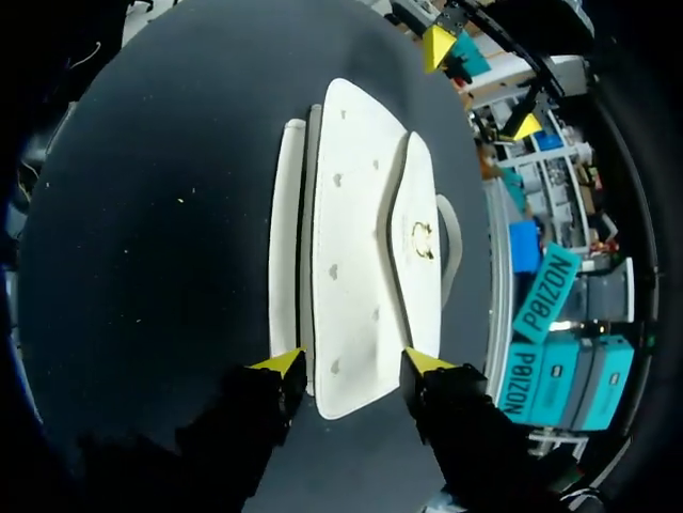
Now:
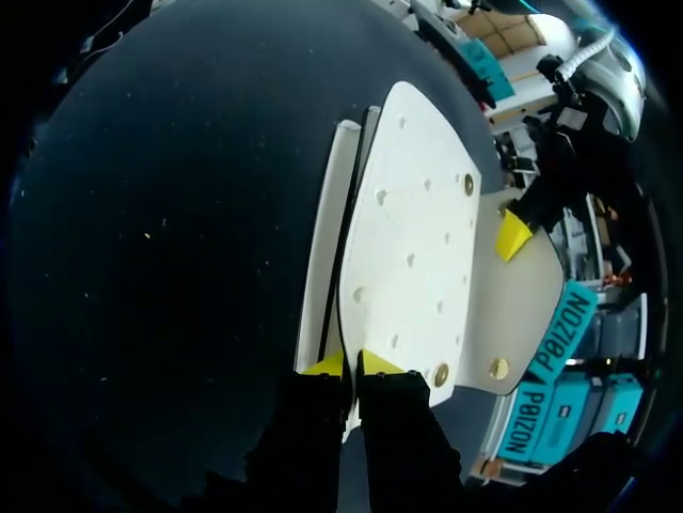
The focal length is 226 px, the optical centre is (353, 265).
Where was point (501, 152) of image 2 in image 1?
[480, 125]
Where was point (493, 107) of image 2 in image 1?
[470, 82]
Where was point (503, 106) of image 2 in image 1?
[480, 81]
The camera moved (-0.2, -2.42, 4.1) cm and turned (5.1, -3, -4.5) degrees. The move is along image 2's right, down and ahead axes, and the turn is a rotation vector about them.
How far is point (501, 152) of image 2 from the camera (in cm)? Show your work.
Same point in image 1: (480, 125)
Lens distortion: too large to triangulate
Depth by eye ≈ 148.2 cm
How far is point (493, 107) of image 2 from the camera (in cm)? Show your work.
Same point in image 1: (470, 82)
Lens distortion: too large to triangulate
Depth by eye ≈ 90.4 cm
